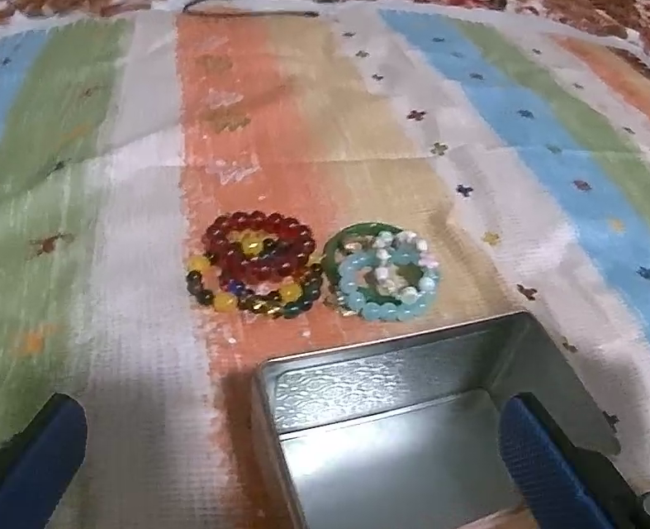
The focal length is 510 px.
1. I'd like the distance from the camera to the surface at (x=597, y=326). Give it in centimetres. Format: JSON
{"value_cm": 32.3}
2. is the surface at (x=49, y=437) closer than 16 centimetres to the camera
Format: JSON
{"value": true}
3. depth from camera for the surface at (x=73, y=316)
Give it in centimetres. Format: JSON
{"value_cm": 28.1}
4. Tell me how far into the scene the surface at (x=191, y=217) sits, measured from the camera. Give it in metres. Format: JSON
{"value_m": 0.359}
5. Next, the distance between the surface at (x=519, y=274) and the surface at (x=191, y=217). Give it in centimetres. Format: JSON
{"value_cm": 24.4}
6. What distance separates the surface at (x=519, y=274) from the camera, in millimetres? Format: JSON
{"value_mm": 357}
